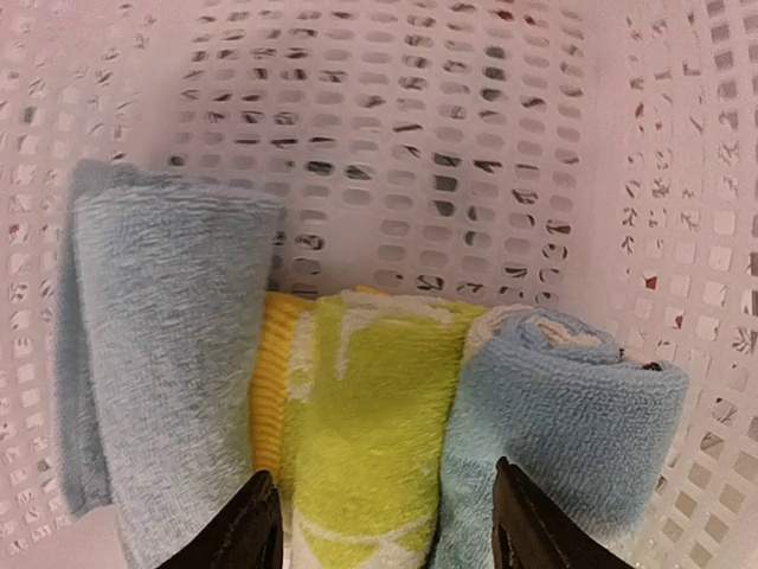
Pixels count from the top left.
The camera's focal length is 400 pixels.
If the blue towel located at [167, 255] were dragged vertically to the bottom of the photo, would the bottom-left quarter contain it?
Yes.
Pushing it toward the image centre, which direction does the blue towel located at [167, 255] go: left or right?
Right.
